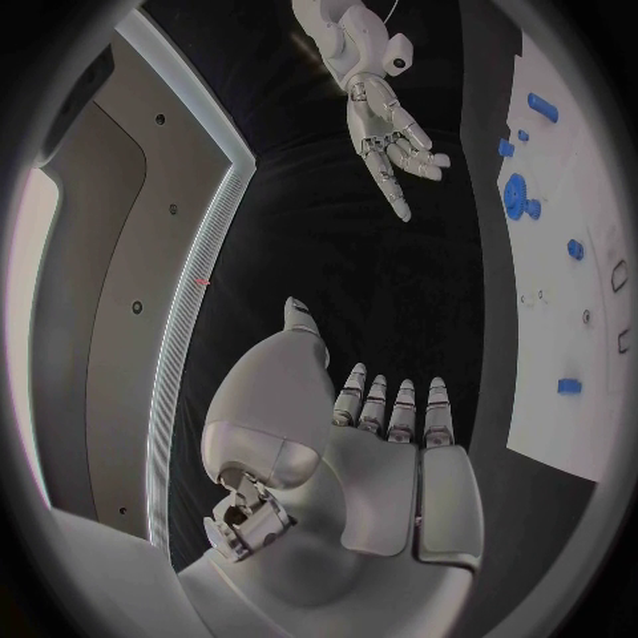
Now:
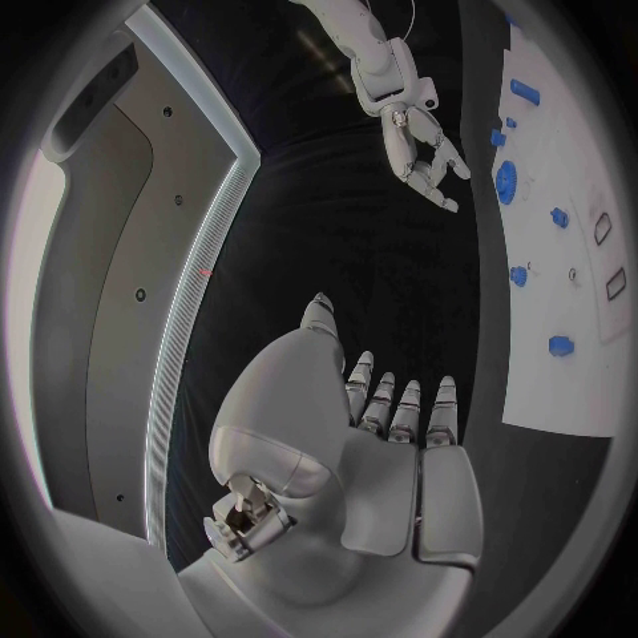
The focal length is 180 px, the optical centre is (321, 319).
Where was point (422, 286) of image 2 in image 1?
[422, 294]
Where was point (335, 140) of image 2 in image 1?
[331, 143]
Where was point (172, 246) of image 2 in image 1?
[168, 255]
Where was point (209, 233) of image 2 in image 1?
[205, 241]
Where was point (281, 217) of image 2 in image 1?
[277, 224]
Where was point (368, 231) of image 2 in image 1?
[367, 238]
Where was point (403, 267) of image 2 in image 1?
[403, 275]
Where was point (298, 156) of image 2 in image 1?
[294, 160]
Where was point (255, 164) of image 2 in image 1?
[250, 169]
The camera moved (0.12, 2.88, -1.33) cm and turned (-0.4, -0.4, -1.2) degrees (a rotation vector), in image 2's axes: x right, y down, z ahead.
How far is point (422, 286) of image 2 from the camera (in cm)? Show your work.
Same point in image 1: (422, 294)
Lens distortion: too large to triangulate
Depth ≈ 60.4 cm
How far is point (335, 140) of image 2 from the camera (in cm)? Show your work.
Same point in image 1: (331, 143)
Lens distortion: small
With the camera's turn undone = (331, 143) rotated by (0.4, 0.4, 1.2) degrees = (336, 141)
Shift in x = 336 - 335 = 1 px, too small to triangulate
Depth ≈ 104.6 cm
